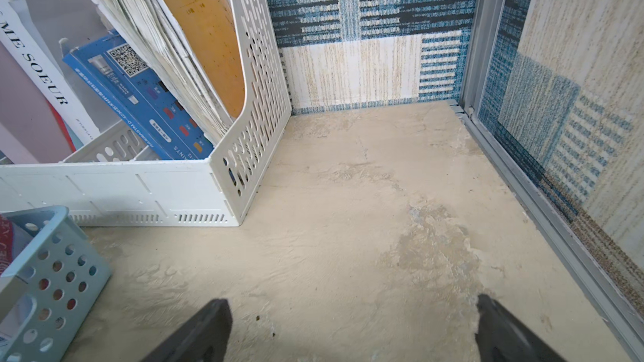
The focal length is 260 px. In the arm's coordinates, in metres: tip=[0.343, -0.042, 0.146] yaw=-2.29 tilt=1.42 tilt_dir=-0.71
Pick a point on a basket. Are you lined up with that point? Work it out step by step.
Basket: pixel (60, 270)
Going straight down, the gripper lands: below the image
Error right in the image ≈ -0.254 m
Error up in the image ≈ 0.081 m
Image right, in the arm's axes = (cos(yaw), sin(yaw)) = (cos(-2.29), sin(-2.29)) = (-0.659, -0.752)
Image up, in the arm's axes = (-sin(yaw), cos(yaw)) = (0.752, -0.659)
Move = error right * image right + error up * image up = -0.254 * (-0.659, -0.752) + 0.081 * (0.752, -0.659) = (0.228, 0.138) m
Target = tip + move = (0.343, -0.042) + (0.228, 0.138) = (0.571, 0.096) m
Length of the move = sqrt(0.228^2 + 0.138^2) = 0.267 m
Lined up (within 0.02 m)? 0.267 >= 0.02, so no
